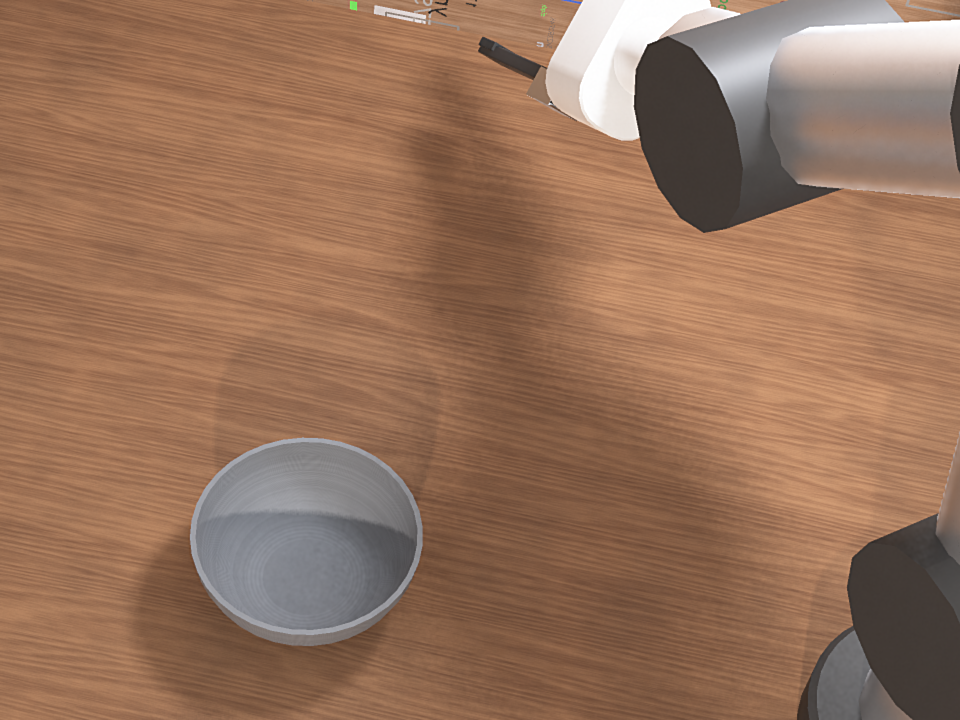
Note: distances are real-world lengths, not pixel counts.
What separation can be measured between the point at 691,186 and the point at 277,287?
362mm

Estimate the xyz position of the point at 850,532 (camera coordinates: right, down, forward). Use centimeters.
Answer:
(22.2, 10.3, 108.5)

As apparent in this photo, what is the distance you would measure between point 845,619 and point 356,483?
293mm

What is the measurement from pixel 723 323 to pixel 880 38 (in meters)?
0.406

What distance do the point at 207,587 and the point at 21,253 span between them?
12.24 inches

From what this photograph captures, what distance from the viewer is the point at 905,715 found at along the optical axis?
92.1 centimetres

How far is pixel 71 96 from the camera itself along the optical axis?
125.3 cm

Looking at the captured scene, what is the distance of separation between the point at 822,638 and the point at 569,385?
0.731ft

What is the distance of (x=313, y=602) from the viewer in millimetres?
1021

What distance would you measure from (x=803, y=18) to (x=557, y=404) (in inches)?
13.34

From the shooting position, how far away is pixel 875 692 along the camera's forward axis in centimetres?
94.7

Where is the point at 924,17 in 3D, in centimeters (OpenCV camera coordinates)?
(30.3, -23.4, 123.6)

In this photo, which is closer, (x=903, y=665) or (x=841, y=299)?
(x=903, y=665)

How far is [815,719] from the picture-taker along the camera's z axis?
3.179ft

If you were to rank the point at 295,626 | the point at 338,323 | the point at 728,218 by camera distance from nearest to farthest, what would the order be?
the point at 728,218, the point at 295,626, the point at 338,323

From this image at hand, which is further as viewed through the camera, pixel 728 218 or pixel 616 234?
pixel 616 234

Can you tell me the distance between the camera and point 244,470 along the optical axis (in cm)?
102.6

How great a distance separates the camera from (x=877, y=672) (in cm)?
89.9

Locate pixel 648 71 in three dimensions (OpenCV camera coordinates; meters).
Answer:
(0.083, -0.142, 0.893)

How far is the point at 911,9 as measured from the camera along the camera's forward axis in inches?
48.54

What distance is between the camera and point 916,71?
2.460 ft

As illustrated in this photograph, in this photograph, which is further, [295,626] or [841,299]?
[841,299]

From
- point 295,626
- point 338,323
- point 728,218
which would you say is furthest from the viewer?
point 338,323
